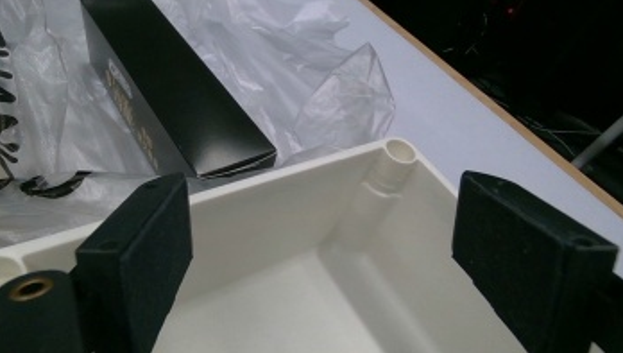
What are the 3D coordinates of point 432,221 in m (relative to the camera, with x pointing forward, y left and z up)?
(0.201, -0.061, -0.022)

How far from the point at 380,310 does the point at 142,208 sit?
0.592 feet

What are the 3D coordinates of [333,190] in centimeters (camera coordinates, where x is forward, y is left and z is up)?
(20.2, -1.1, -0.7)

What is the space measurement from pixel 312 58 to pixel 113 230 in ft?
0.875

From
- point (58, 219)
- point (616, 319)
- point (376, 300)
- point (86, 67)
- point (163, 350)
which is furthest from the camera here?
point (86, 67)

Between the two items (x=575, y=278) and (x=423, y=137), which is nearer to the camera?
(x=575, y=278)

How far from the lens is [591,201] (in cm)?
36.2

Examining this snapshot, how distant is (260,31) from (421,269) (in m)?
0.248

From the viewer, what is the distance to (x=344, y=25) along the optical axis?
35.3 cm

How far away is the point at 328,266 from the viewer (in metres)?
0.237

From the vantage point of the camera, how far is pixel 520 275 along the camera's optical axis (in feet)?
0.258

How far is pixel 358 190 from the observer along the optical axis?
0.217m

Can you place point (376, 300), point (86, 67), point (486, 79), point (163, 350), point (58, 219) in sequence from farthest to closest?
point (486, 79) > point (86, 67) > point (376, 300) > point (163, 350) > point (58, 219)

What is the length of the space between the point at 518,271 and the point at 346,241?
0.165m

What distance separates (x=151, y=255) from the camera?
0.072 m

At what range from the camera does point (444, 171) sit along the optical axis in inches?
13.13

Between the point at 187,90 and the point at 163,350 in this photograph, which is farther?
the point at 187,90

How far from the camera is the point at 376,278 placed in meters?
0.237

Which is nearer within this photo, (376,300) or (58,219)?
(58,219)

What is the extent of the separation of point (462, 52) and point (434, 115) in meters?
1.835

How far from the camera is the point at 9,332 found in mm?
50

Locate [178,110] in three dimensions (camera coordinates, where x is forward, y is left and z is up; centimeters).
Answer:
(21.3, 7.5, 3.7)
